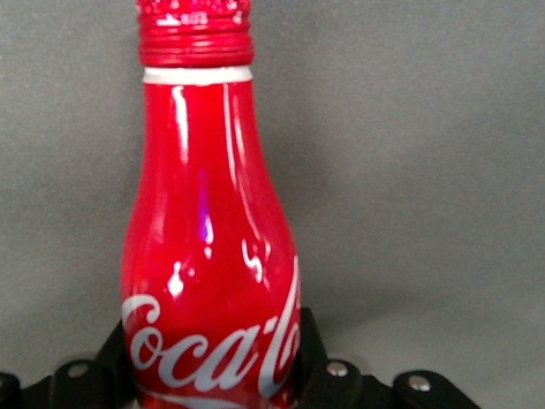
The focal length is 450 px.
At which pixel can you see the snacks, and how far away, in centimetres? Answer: I can't see the snacks here.
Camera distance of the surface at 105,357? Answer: 11.6 centimetres.
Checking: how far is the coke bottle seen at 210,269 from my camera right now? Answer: 10.7 centimetres, roughly.
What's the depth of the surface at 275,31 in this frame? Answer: Estimated at 13.1 centimetres.
